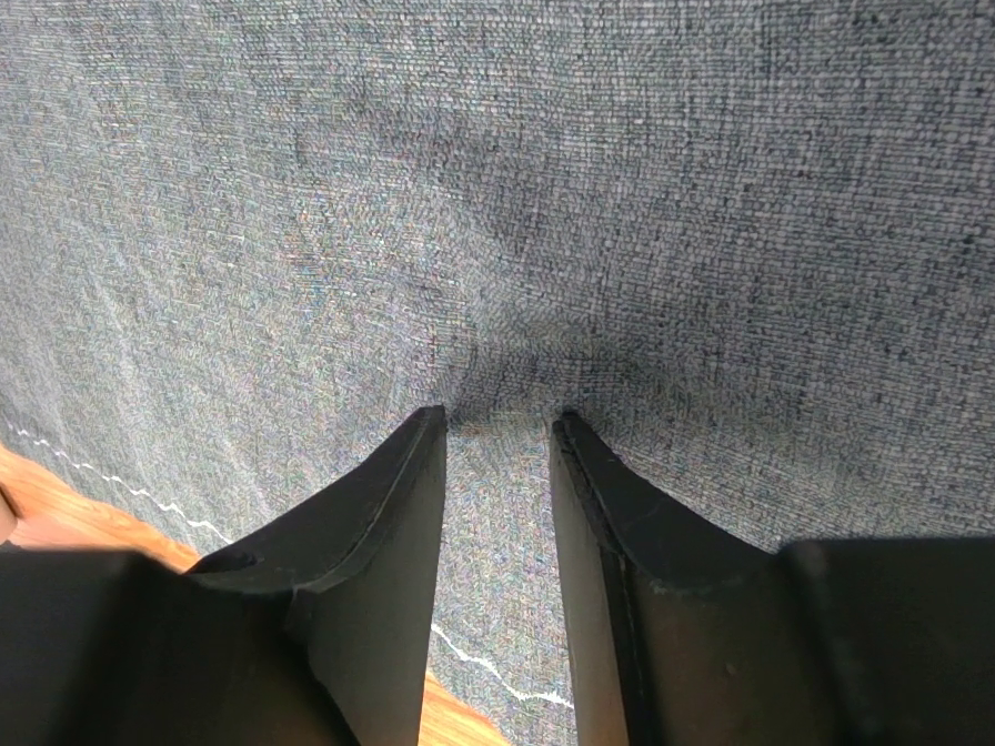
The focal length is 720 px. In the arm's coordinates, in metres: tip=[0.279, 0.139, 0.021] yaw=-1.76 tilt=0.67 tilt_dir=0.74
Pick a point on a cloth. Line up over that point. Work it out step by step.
Cloth: pixel (764, 200)
Where the gripper would land: (518, 408)
Gap right in the picture: about 0.045 m
Gap up in the picture: about 0.053 m
Picture right, in the arm's axes = (cos(yaw), sin(yaw)) = (cos(-1.76), sin(-1.76)) = (-0.188, -0.982)
Picture up, in the arm's axes = (-sin(yaw), cos(yaw)) = (0.982, -0.188)
Move = gap right * picture right + gap up * picture up = 0.045 * (-0.188, -0.982) + 0.053 * (0.982, -0.188) = (0.044, -0.054) m
Goal = tip + move = (0.279, 0.139) + (0.044, -0.054) = (0.323, 0.085) m
Length of the move = sqrt(0.044^2 + (-0.054)^2) = 0.070 m
Lined up before moving (within 0.02 m)? 0.070 >= 0.02, so no
